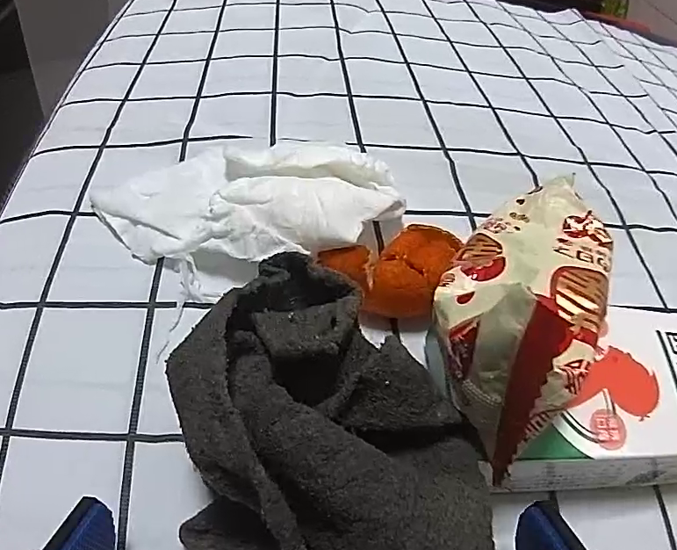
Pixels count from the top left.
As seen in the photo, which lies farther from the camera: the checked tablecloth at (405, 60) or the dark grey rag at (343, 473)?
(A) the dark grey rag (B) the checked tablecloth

(B)

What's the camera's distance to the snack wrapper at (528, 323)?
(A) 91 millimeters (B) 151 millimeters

(A)

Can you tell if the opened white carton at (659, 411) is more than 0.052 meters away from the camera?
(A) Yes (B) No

(A)

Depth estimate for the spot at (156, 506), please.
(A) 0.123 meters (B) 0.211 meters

(A)

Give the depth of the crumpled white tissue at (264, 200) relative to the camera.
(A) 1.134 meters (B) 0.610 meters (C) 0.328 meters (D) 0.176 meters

(D)

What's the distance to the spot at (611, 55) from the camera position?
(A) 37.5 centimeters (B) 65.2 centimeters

(A)

